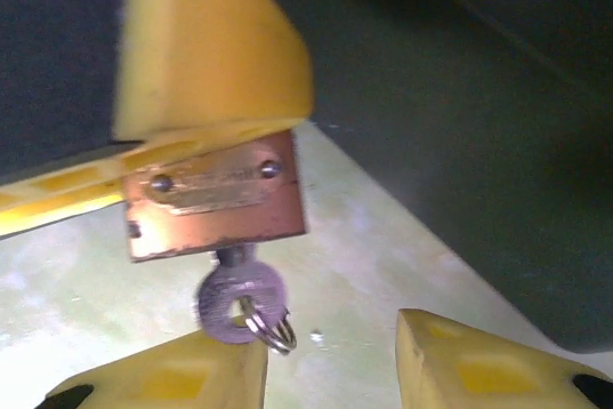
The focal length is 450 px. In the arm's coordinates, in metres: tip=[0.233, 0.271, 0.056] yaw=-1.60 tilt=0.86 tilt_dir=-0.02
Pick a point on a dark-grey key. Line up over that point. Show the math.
Dark-grey key: pixel (240, 302)
Where the gripper would land: (334, 341)
Error right in the image: about -0.015 m
Error up in the image: about 0.005 m
Image right, in the arm's axes = (cos(yaw), sin(yaw)) = (cos(-1.60), sin(-1.60)) = (-0.029, -1.000)
Image up, in the arm's axes = (-sin(yaw), cos(yaw)) = (1.000, -0.029)
Move = error right * image right + error up * image up = -0.015 * (-0.029, -1.000) + 0.005 * (1.000, -0.029) = (0.005, 0.015) m
Target = tip + move = (0.233, 0.271) + (0.005, 0.015) = (0.238, 0.286) m
Length of the move = sqrt(0.005^2 + 0.015^2) = 0.016 m
Lined up already (within 0.02 m)? 0.016 < 0.02, so yes
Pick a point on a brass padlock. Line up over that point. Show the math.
Brass padlock: pixel (215, 199)
Where the gripper would land: (334, 341)
Error right in the image: about -0.018 m
Error up in the image: about 0.019 m
Image right, in the arm's axes = (cos(yaw), sin(yaw)) = (cos(-1.60), sin(-1.60)) = (-0.029, -1.000)
Image up, in the arm's axes = (-sin(yaw), cos(yaw)) = (1.000, -0.029)
Move = error right * image right + error up * image up = -0.018 * (-0.029, -1.000) + 0.019 * (1.000, -0.029) = (0.020, 0.017) m
Target = tip + move = (0.233, 0.271) + (0.020, 0.017) = (0.253, 0.288) m
Length of the move = sqrt(0.020^2 + 0.017^2) = 0.026 m
Lined up already (within 0.02 m)? 0.026 >= 0.02, so no
